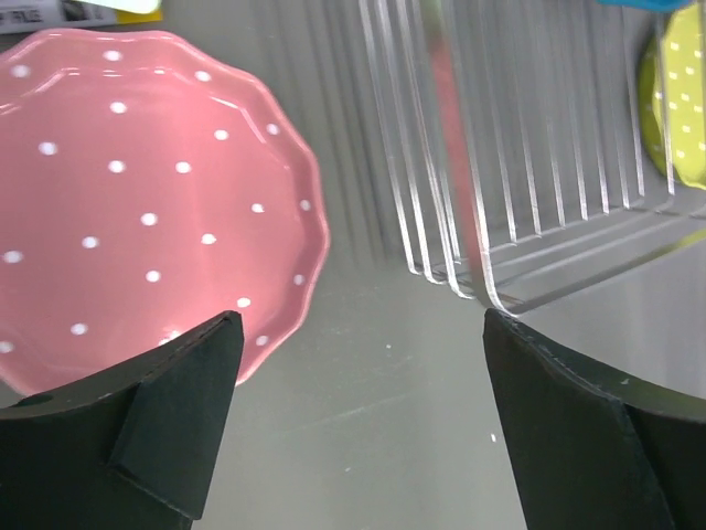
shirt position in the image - Not visible
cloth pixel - Not visible
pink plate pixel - (120, 199)
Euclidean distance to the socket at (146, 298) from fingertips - Not in this picture
